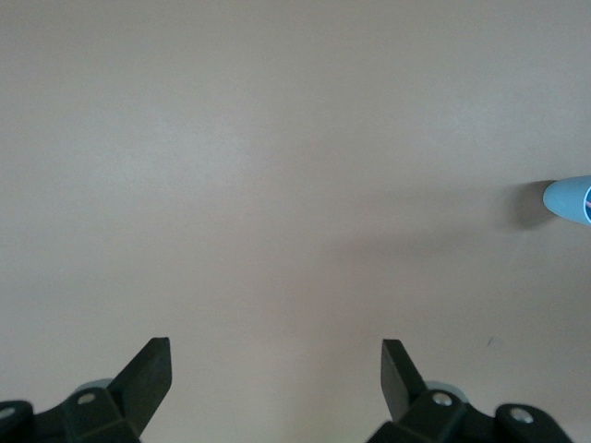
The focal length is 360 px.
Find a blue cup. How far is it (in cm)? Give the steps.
Position in the image: (567, 196)
Endpoints: (566, 179), (566, 219)
Apparent size = 219 - 179 = 40 px
Physical size ≈ 6.1 cm
Depth = focal length * physical size / apparent size = 360 * 6.1 / 40 = 54.9 cm
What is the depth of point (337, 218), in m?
0.60
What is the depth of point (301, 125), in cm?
57.9
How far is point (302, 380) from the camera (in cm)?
64.3
